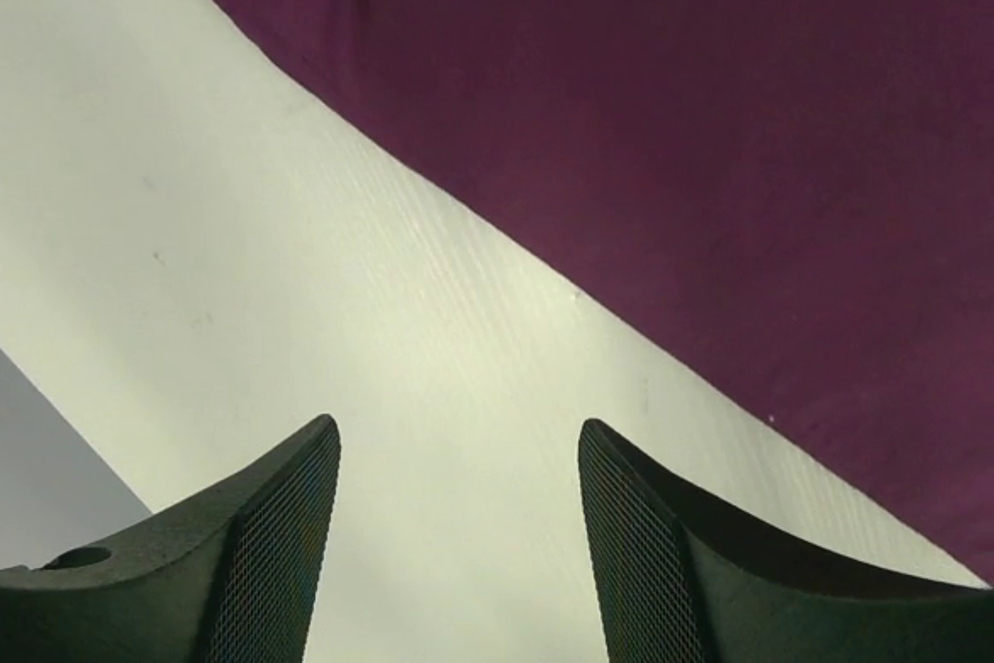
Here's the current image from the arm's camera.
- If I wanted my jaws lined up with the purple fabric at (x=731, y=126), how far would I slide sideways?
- 80 mm to the right
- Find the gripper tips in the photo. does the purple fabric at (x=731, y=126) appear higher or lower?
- higher
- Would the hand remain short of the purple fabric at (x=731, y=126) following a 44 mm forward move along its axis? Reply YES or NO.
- YES
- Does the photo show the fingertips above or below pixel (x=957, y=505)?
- above
